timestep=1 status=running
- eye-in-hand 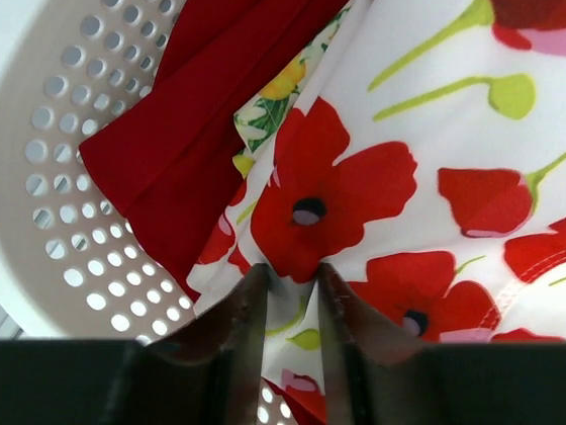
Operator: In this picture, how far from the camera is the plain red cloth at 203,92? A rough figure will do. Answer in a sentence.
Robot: The depth is 6 inches.
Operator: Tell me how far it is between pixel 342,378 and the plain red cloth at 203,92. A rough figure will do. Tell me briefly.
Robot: approx 5 inches
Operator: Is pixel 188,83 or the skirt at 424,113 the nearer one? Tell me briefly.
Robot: The skirt at 424,113, I think.
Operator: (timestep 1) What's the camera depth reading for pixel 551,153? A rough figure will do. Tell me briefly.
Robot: Roughly 5 inches from the viewpoint.
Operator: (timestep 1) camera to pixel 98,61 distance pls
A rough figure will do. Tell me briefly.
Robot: Roughly 6 inches from the viewpoint.
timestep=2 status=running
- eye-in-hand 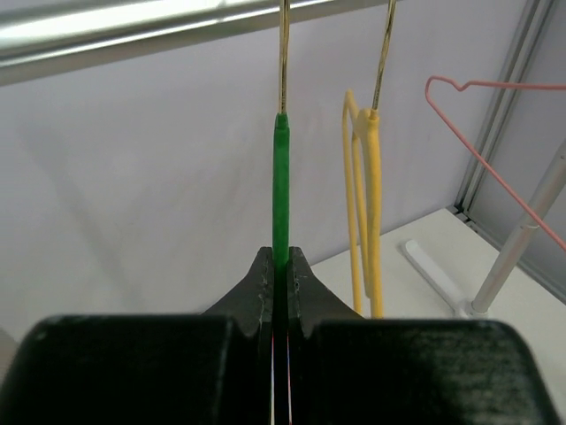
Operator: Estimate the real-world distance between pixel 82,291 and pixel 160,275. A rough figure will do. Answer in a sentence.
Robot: They're about 4 inches apart.
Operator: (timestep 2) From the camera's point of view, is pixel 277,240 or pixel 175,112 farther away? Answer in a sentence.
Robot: My answer is pixel 175,112.
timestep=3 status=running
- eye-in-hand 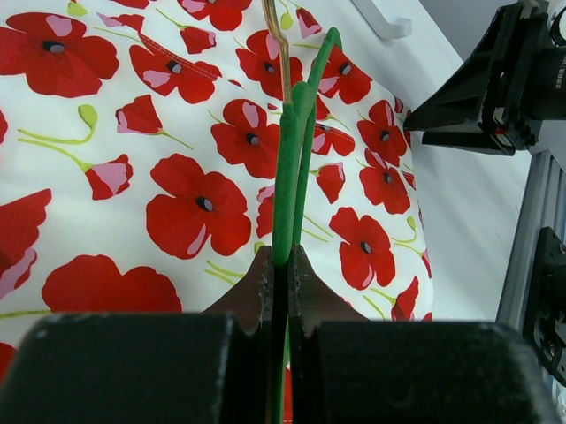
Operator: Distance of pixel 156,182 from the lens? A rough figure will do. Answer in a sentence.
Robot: I'd estimate 8 inches.
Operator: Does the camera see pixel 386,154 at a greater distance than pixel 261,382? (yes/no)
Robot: yes
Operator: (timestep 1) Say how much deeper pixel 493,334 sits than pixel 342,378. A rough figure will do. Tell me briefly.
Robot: Close to 3 inches.
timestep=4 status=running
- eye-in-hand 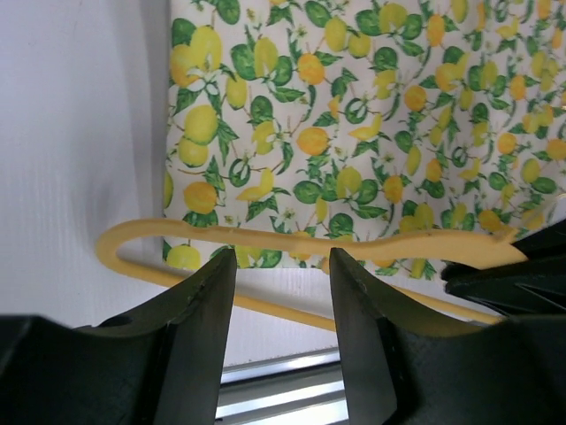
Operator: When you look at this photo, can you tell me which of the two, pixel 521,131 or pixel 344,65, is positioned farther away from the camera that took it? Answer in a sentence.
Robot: That would be pixel 521,131.
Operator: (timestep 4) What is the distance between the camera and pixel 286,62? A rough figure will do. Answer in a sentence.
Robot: I'd say 9 inches.
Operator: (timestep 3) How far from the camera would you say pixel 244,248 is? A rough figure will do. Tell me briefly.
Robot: Close to 8 inches.
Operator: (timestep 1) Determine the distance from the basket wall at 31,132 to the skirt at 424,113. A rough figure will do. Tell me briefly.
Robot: Just about 5 inches.
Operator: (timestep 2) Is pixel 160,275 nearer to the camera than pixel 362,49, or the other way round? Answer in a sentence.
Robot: Pixel 362,49 is in front.
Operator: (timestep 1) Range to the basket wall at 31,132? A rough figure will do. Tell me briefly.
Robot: 5 inches.
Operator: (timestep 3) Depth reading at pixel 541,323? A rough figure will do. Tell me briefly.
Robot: 14 inches.
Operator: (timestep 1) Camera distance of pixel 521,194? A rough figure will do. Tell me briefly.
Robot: 5 inches or so.
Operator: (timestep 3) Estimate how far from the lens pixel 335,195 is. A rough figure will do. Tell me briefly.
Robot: Estimated at 10 inches.
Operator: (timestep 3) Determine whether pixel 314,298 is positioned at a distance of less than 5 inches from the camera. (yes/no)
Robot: yes
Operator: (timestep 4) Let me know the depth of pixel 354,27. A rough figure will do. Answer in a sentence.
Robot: I'd estimate 10 inches.
